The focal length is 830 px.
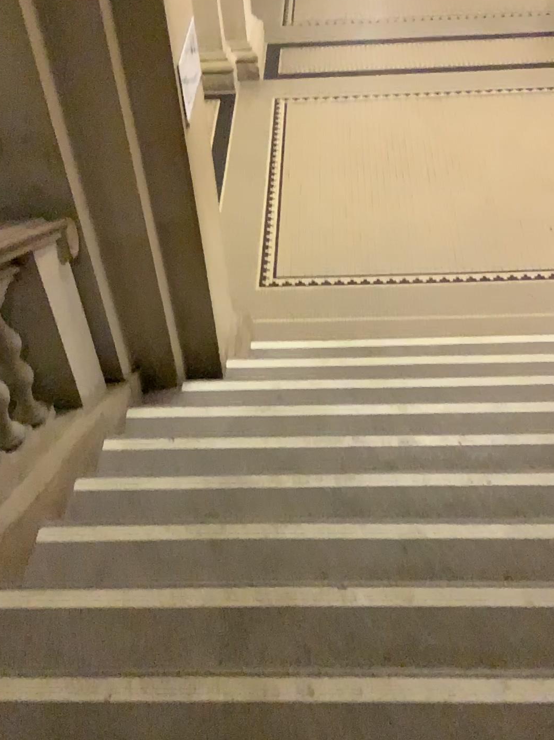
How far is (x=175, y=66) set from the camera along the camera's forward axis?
314 centimetres

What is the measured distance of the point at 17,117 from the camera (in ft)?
9.01

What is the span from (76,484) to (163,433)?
0.52m

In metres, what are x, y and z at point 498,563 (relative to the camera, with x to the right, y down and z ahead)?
(0.59, 0.52, 2.20)

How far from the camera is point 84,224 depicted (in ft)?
10.1

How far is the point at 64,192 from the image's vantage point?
292 cm

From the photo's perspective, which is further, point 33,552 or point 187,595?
point 33,552

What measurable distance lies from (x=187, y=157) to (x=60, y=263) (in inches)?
30.5

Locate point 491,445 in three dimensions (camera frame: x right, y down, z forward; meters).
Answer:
(0.78, 0.27, 3.02)

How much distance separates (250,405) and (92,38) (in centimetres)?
152

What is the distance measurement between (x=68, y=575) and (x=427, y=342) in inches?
105

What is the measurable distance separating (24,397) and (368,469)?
1.19 meters

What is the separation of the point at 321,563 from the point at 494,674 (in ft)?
2.00

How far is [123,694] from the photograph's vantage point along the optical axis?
1770 millimetres

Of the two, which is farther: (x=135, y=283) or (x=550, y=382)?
(x=550, y=382)

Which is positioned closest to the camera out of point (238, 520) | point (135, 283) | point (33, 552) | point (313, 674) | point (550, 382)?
point (313, 674)

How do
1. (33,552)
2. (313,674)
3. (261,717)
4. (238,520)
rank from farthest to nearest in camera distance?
(238,520) > (33,552) > (313,674) > (261,717)

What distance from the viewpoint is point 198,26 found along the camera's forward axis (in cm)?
334

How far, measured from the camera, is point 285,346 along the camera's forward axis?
4.40 m

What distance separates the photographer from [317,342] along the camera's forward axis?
4452 mm

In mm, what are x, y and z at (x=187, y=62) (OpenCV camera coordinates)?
(-350, -1200, 3303)

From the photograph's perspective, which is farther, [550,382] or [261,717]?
[550,382]

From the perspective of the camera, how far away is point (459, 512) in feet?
8.29
